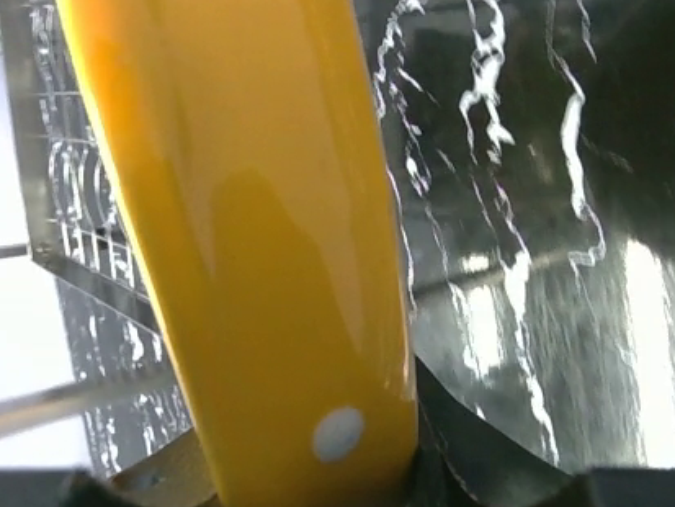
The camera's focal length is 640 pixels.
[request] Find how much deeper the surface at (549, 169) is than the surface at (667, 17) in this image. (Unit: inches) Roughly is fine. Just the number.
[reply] 2
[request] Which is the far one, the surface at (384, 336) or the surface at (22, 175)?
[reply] surface at (22, 175)
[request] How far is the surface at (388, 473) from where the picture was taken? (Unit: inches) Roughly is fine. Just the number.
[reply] 3
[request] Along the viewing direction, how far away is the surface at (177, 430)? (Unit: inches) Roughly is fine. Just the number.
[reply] 25
